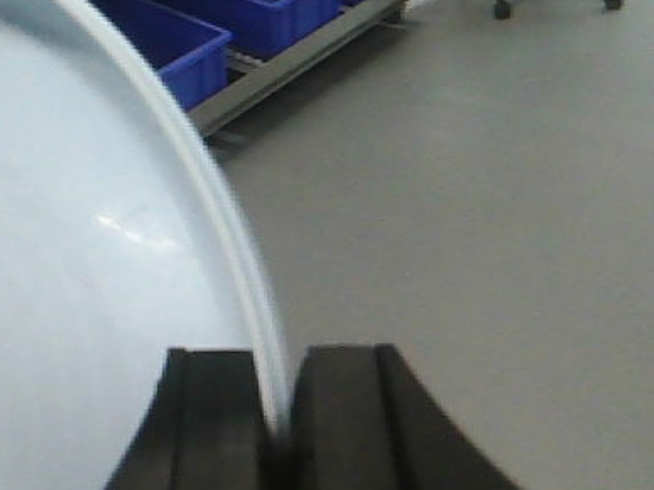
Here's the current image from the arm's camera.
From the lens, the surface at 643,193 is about 190.7 centimeters away.
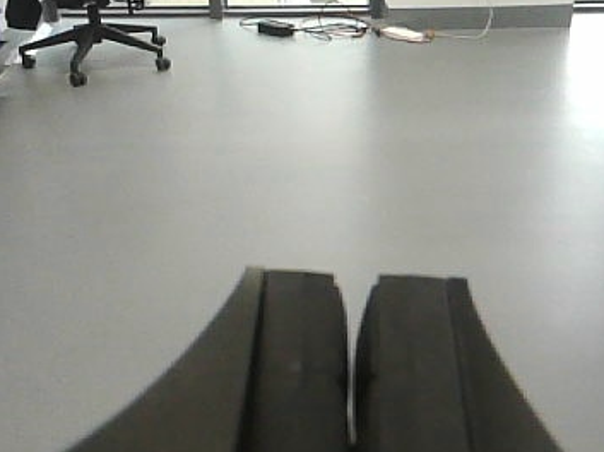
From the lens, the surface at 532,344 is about 174.6 centimeters away.
